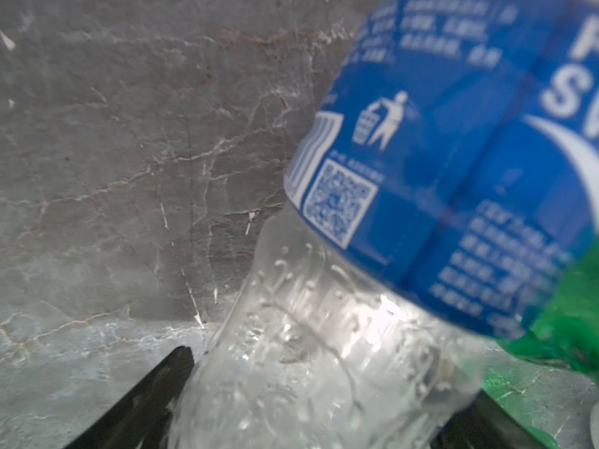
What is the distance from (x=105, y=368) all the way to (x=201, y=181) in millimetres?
84

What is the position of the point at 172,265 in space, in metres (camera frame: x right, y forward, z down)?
(-0.048, 0.104, 0.014)

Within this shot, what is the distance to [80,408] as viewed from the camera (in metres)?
0.120

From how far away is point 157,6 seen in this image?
0.263ft

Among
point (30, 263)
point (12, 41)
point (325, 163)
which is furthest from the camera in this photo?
point (30, 263)

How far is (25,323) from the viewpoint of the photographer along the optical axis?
10.7 cm

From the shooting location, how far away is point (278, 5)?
0.082 m

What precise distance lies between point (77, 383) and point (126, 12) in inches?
5.16

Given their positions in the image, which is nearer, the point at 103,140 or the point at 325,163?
the point at 325,163

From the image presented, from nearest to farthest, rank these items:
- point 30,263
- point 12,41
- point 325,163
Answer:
point 325,163
point 12,41
point 30,263

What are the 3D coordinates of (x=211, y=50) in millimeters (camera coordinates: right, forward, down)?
(-28, 85, -52)

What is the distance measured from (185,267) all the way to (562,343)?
116 mm

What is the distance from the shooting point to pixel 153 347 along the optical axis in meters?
0.114

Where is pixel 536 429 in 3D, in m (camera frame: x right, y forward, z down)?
(0.126, 0.146, 0.101)

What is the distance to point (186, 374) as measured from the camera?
0.091 meters

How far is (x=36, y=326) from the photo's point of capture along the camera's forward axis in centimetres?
10.8

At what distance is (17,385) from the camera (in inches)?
4.50

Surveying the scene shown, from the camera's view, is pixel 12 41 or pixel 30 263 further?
pixel 30 263

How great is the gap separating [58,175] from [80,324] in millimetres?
54

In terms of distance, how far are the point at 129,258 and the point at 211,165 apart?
45 millimetres

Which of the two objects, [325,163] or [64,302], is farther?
[64,302]

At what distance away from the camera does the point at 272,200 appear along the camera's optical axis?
100 mm
